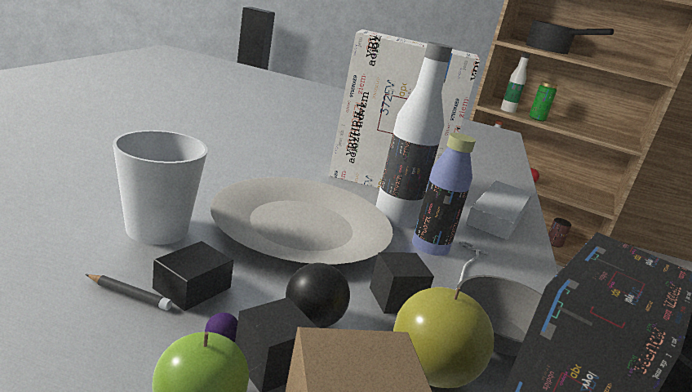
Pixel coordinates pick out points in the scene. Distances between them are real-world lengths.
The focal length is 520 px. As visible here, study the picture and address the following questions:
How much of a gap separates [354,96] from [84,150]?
379 mm

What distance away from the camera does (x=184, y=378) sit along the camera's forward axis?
0.317 metres

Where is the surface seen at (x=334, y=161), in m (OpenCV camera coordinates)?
(-0.018, -0.052, 0.783)

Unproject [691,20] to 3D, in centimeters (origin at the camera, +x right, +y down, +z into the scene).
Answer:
(127.4, -64.5, 191.2)

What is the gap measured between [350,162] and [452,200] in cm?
22.3

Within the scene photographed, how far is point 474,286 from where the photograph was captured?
525 millimetres

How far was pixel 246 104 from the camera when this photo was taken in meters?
1.067

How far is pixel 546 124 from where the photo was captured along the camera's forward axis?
78.81 inches

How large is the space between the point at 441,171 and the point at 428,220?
6.2 centimetres

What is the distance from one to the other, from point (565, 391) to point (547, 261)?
0.442m

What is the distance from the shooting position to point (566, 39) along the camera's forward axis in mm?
1968

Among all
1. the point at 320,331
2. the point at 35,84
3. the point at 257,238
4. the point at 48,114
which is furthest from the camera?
the point at 35,84

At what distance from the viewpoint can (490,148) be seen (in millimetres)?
1120

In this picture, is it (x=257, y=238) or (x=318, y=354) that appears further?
(x=257, y=238)

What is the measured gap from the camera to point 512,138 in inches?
48.73

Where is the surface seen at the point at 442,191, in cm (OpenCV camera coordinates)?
(11.1, -0.5, 59.5)

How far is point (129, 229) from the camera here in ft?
1.737

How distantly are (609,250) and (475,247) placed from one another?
35.9 centimetres

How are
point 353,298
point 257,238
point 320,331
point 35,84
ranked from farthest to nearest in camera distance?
point 35,84 → point 257,238 → point 353,298 → point 320,331

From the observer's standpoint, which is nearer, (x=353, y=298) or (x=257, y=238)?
(x=353, y=298)

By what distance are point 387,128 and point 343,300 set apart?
0.367 m

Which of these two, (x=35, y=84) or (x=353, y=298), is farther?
(x=35, y=84)

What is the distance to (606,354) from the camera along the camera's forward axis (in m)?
0.239
